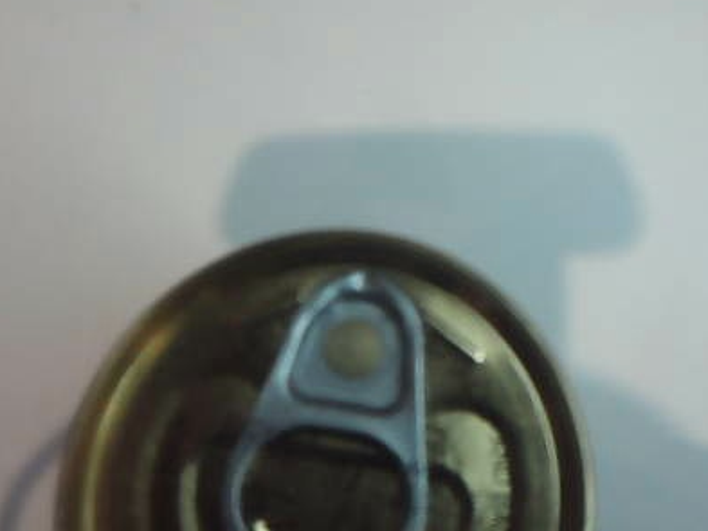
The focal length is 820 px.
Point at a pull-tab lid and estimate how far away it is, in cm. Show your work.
Position in the image: (328, 449)
Edge pixels: (72, 439), (579, 439)
Apparent size = 579 - 72 = 507 px
True size ~ 5.2 cm
Distance = focal length * true size / apparent size = 820 * 5.2 / 507 = 8.4 cm
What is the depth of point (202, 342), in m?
0.088
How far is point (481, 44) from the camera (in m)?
0.177
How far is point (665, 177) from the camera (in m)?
0.167
